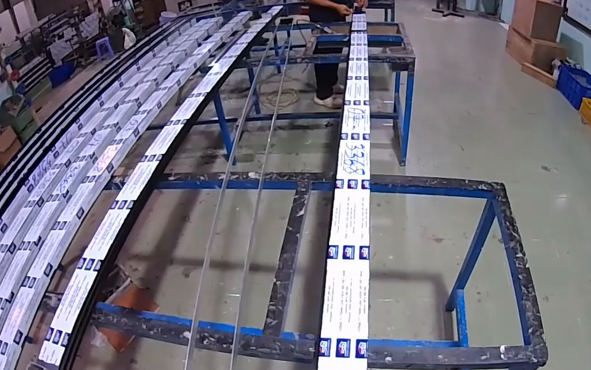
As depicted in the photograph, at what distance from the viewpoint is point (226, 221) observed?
7.062 feet

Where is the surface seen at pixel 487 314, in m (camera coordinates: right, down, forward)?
(0.898, 0.589, 1.395)

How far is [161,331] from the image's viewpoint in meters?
0.780

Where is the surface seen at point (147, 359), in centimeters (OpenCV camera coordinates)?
(-77.4, 83.7, 150.6)

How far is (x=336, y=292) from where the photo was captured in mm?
748

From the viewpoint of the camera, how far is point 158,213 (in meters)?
2.194

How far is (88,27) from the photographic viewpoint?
4955 mm

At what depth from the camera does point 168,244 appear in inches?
81.34

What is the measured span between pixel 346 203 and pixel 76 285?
815 mm

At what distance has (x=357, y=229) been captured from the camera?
2.899 ft

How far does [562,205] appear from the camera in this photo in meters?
1.798

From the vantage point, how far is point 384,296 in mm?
1639

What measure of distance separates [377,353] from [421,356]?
99 mm

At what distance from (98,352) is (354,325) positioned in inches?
61.19

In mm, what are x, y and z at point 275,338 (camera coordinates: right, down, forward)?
(-50, 339, 736)
